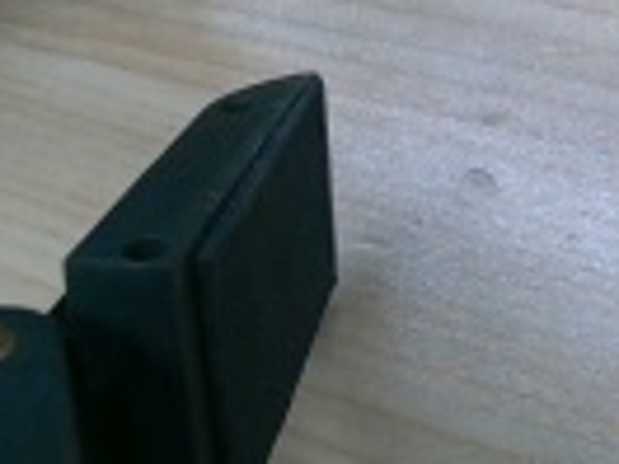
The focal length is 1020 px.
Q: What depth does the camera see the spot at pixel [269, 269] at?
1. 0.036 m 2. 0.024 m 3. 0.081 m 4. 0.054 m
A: 3
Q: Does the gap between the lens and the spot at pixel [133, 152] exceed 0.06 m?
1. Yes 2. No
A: 1
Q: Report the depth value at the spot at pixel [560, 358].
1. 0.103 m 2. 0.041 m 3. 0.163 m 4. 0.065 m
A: 1
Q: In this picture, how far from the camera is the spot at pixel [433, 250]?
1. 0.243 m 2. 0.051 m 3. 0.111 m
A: 3
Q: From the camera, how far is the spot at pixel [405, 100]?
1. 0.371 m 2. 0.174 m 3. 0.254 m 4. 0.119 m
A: 4
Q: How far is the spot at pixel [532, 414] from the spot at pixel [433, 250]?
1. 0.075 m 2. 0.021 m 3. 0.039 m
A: 2
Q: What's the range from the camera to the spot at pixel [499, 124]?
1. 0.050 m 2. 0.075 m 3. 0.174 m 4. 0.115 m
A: 4
